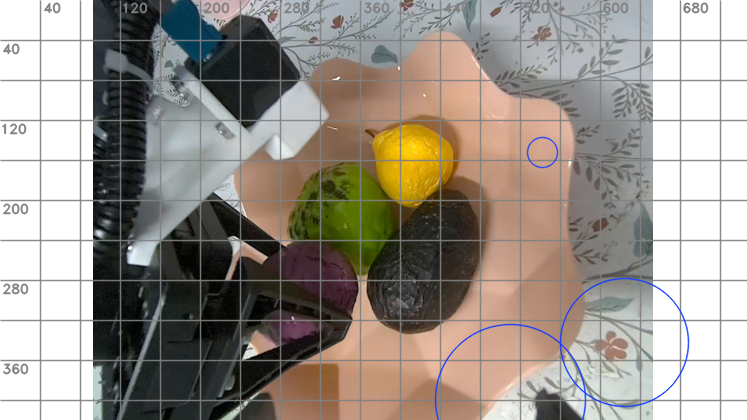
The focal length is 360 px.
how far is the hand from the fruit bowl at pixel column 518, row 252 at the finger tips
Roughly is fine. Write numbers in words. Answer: Fourteen centimetres
